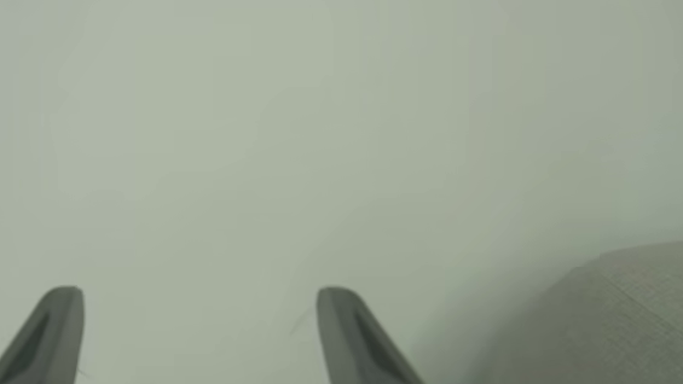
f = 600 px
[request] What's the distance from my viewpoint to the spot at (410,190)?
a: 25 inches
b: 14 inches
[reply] a
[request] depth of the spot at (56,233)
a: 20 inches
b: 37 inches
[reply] a
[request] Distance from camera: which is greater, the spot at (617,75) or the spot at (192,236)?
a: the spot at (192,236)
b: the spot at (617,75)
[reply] b
